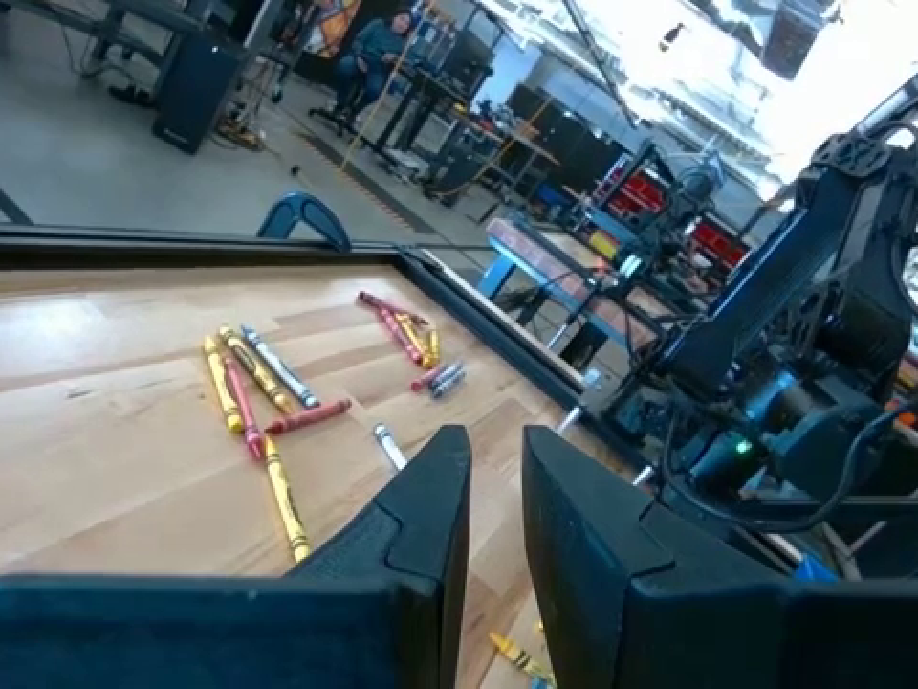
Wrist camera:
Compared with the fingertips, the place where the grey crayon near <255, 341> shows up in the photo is higher.
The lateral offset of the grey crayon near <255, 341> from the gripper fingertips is 151 mm left.
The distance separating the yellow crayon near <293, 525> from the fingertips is 253 mm.
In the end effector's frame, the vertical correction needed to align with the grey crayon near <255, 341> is 96 mm down.
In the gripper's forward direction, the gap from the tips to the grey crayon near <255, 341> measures 336 mm.
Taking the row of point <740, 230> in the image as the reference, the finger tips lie below it.
